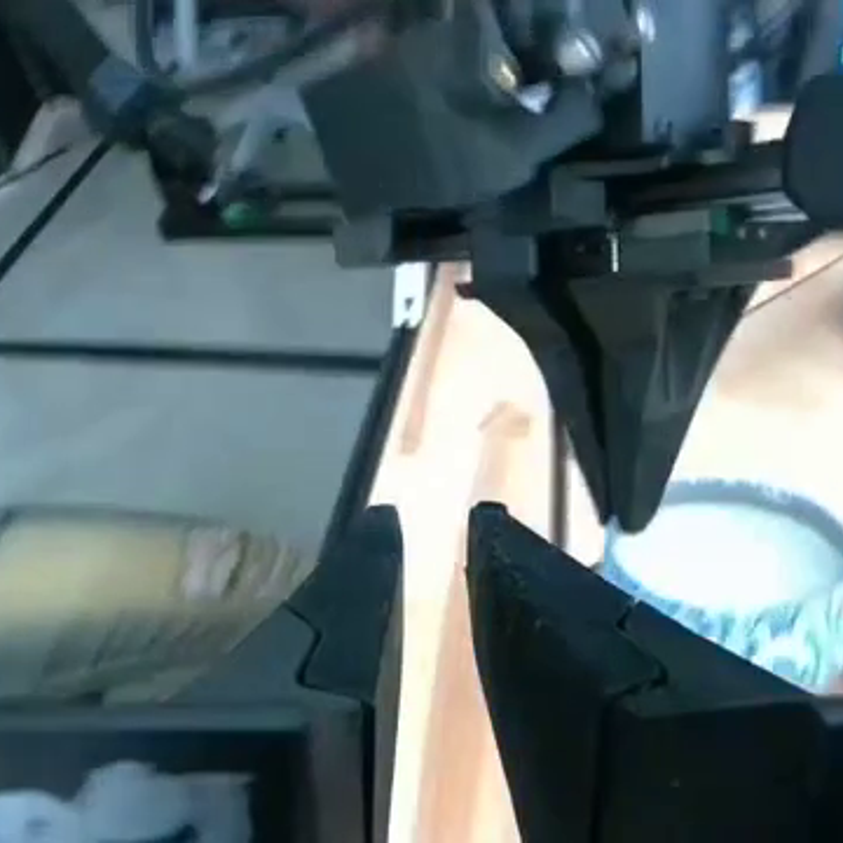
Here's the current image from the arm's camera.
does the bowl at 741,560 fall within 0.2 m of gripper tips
Yes.

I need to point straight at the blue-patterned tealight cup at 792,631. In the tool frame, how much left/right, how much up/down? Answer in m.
It's 0.083 m to the right and 0.049 m down.

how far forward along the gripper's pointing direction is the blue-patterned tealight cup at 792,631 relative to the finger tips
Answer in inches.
Looks like 1.9 in.

